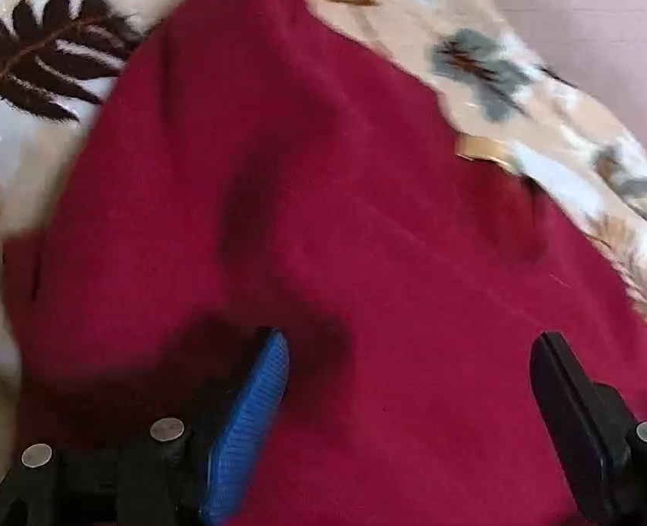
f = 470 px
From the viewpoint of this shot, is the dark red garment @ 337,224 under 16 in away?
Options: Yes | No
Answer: Yes
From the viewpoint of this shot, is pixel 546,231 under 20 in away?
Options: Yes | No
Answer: Yes
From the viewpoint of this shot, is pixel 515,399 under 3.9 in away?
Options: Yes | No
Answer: No
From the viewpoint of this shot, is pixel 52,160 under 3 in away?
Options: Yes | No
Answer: No
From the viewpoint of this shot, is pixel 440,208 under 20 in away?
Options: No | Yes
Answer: Yes
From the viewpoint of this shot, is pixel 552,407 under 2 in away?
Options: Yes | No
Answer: No
